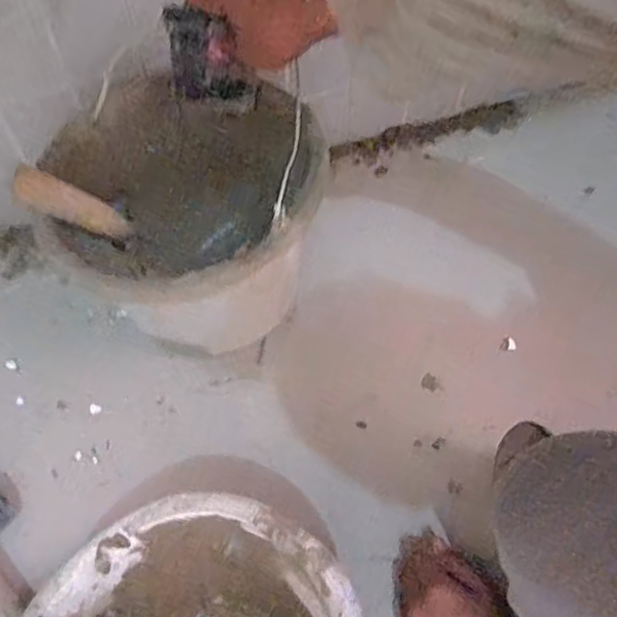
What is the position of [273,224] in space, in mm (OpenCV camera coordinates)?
(-32, -65, 540)

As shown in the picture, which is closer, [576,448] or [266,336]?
[576,448]

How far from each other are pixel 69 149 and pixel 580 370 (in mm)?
602

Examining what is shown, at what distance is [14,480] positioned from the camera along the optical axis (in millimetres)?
597

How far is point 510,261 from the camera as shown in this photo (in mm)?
777

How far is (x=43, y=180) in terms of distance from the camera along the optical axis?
0.554 meters

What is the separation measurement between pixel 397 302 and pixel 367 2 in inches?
14.26

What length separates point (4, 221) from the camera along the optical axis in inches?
31.18

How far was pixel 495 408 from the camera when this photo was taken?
0.653m

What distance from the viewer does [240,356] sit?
0.685 m

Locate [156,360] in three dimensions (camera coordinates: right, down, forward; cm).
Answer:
(-18.0, 6.9, 68.5)

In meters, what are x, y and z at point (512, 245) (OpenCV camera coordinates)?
(0.259, -0.068, 0.792)

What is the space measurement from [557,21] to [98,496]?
0.543 m

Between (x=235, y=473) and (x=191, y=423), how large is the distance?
0.082 metres

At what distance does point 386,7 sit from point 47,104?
0.434 m

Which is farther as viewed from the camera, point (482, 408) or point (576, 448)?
point (482, 408)

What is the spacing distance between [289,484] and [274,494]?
0.019 m

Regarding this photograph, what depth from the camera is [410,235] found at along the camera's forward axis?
2.600ft

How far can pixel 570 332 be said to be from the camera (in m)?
0.714

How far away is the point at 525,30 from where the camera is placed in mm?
383
